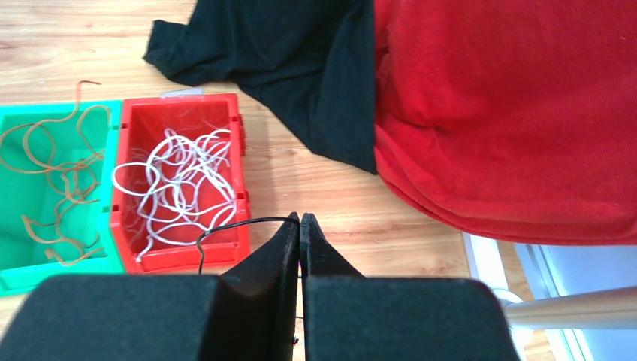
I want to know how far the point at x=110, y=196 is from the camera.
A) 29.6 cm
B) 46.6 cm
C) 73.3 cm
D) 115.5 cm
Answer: A)
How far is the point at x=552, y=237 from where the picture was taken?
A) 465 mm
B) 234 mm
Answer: B)
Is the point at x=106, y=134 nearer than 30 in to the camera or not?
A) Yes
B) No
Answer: A)
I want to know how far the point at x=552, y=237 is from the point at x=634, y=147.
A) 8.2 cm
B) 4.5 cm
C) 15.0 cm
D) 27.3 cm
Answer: A)
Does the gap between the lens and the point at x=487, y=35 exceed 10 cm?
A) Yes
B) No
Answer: A)
